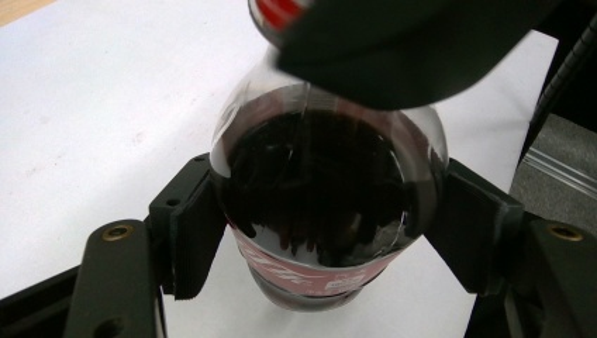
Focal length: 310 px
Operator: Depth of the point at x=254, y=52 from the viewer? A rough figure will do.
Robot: Somewhere near 31cm.
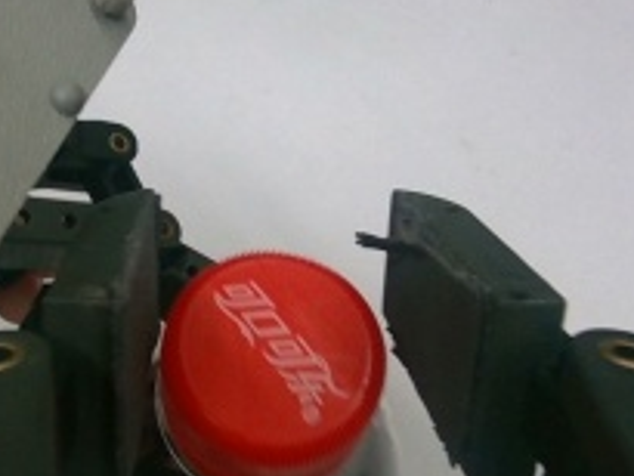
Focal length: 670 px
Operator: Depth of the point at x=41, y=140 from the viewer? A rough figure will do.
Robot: Somewhere near 6cm.
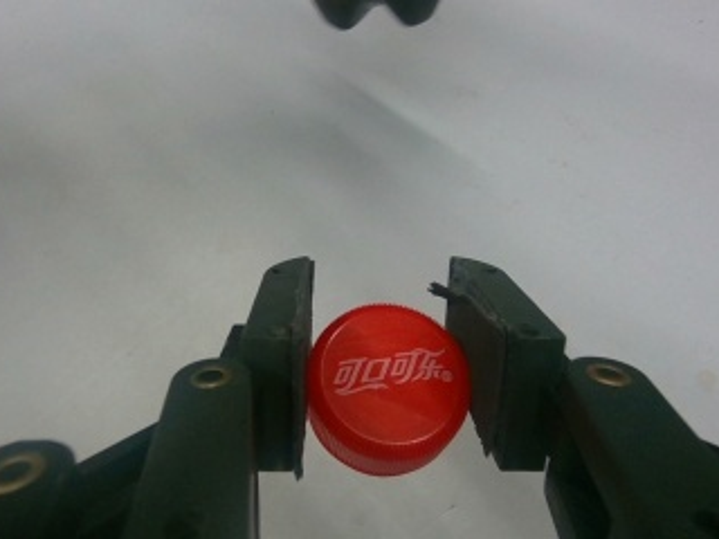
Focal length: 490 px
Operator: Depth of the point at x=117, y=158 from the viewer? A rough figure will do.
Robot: Somewhere near 24cm.
